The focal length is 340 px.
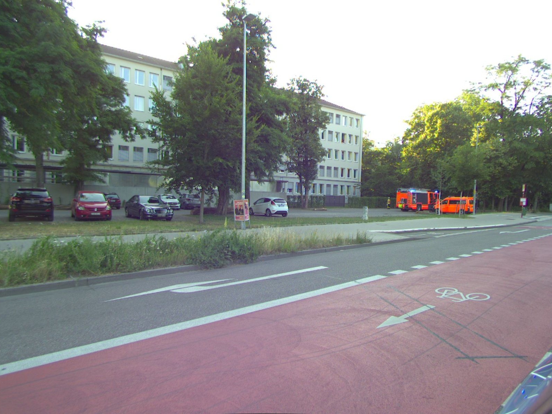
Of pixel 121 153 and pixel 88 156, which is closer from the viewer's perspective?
pixel 88 156

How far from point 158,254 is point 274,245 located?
3218 millimetres

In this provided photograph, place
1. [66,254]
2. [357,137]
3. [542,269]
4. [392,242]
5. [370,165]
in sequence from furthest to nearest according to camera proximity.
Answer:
[370,165] → [357,137] → [392,242] → [542,269] → [66,254]

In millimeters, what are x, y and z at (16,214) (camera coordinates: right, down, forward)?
(-12212, 321, 15811)

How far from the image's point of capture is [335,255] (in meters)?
9.99

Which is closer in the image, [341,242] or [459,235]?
[341,242]

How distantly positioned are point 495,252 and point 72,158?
3079 centimetres

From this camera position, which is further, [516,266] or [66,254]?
[516,266]

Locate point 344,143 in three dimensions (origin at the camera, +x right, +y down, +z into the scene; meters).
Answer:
(12.98, -11.76, 65.52)

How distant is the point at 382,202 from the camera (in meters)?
58.0

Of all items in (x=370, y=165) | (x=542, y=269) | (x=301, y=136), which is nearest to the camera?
(x=542, y=269)

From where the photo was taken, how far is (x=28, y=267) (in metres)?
6.16

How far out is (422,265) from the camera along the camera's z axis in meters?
8.40

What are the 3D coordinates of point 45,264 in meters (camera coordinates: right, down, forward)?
(-4.28, 1.03, 6.25)

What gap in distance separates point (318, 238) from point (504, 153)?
1813 inches

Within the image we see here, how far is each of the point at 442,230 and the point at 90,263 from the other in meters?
17.5

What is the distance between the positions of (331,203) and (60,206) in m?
35.8

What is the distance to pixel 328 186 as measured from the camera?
63.8m

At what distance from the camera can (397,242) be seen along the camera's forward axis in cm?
1306

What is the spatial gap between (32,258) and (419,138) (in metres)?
63.7

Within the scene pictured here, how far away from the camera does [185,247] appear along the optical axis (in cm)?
844

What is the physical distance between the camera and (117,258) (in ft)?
23.3

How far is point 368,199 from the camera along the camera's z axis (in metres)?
56.2
